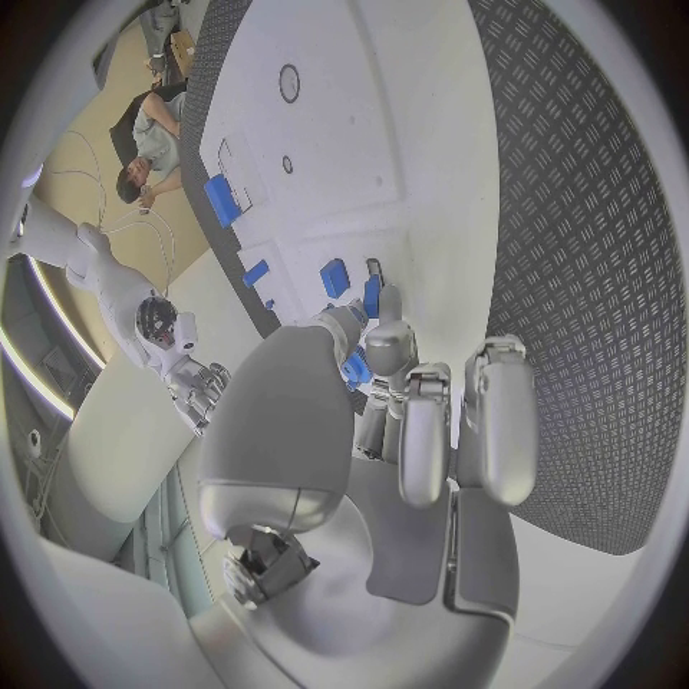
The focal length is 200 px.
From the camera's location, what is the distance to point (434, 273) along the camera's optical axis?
0.348 ft

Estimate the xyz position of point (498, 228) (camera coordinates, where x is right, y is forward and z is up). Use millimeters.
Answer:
(77, 73, 49)

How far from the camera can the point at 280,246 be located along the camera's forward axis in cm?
21.1

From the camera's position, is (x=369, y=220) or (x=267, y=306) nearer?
(x=369, y=220)

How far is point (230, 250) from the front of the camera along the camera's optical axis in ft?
1.28

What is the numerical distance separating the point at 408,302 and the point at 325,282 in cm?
6.5

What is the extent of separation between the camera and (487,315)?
97mm

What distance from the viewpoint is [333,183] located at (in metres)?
0.11

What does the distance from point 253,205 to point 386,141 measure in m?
0.15

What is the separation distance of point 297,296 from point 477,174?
0.23 m

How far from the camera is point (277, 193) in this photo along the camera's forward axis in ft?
0.50

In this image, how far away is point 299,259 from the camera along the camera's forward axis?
19.8cm

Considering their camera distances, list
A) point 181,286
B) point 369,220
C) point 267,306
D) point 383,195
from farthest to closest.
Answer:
point 181,286 > point 267,306 > point 369,220 > point 383,195

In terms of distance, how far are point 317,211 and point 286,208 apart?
1.94 inches

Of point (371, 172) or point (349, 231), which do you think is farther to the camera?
point (349, 231)

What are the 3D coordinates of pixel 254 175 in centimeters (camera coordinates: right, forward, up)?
(-9.2, 15.3, 14.0)

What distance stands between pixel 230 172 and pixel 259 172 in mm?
41

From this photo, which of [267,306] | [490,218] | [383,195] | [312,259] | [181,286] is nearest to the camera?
[490,218]

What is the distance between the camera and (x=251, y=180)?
0.501 ft

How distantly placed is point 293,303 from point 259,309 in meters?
0.28

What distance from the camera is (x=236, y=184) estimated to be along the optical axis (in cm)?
16.4

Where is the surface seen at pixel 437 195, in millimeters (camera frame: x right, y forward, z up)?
(45, 79, 61)

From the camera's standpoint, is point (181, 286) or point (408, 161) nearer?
point (408, 161)
